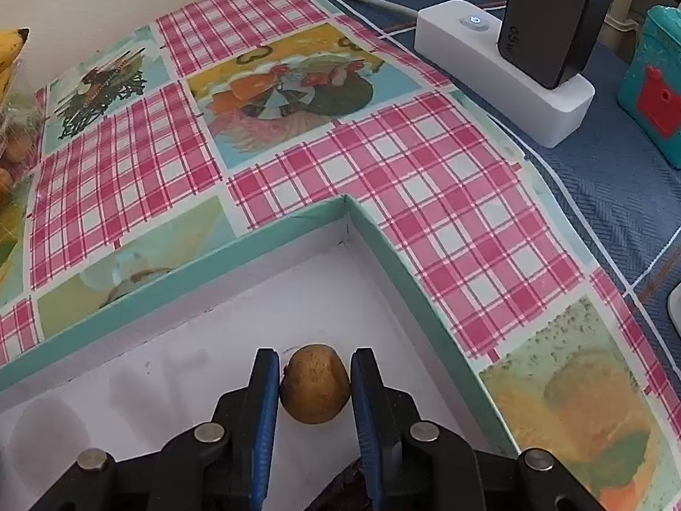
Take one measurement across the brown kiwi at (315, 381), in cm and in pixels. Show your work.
Physical size ≈ 2.7 cm
Endpoints: (315, 343), (315, 425)
Apparent size = 425 - 343 = 82 px
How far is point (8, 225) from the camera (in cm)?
19.9
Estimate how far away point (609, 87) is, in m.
0.195
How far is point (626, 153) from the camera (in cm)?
16.5
